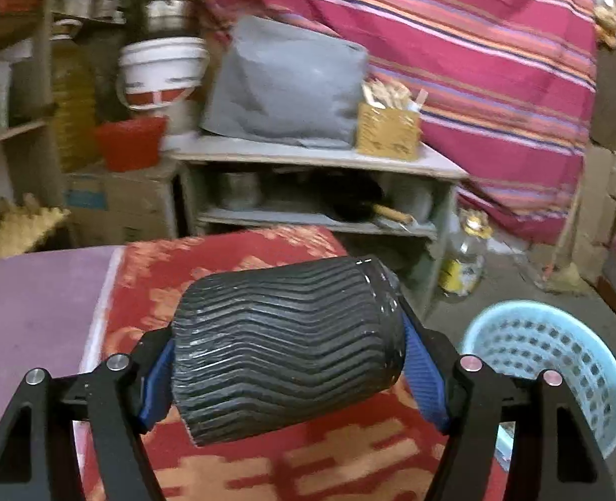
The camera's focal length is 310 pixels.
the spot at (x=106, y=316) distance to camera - 313 mm.
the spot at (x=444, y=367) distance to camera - 76 mm.
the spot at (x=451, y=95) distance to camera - 939 mm.
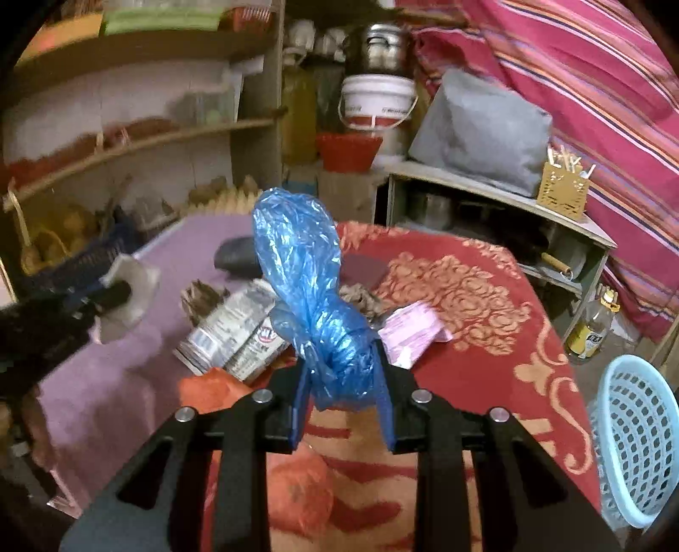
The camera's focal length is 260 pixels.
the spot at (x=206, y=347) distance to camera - 214 mm.
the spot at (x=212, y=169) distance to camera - 846 mm.
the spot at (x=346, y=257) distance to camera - 367 mm.
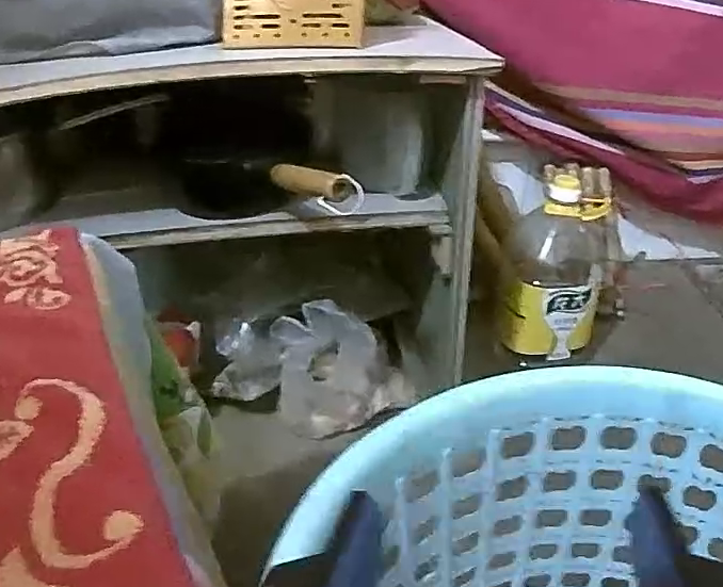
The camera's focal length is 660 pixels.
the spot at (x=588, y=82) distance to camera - 1070 mm.
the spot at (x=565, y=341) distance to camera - 1043 mm.
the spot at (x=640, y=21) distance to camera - 1013 mm.
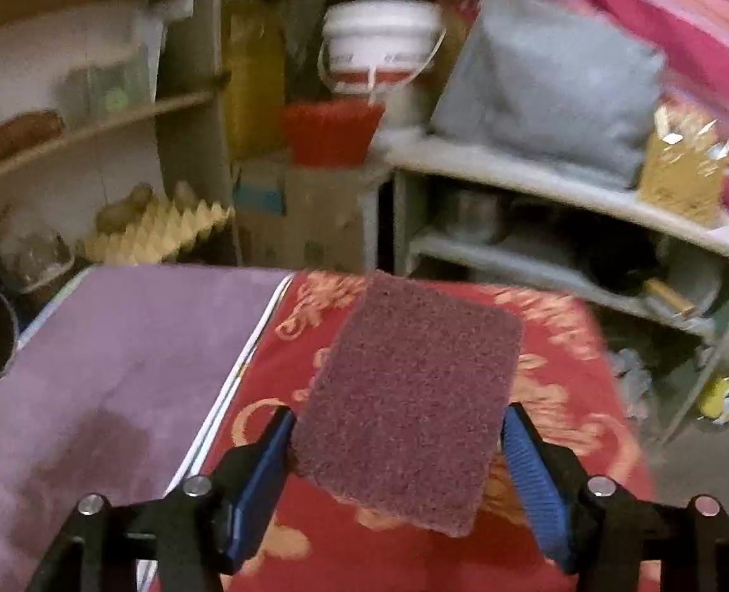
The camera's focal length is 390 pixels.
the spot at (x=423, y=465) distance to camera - 103 mm.
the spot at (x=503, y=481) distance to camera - 236 mm.
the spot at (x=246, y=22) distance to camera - 727 mm.
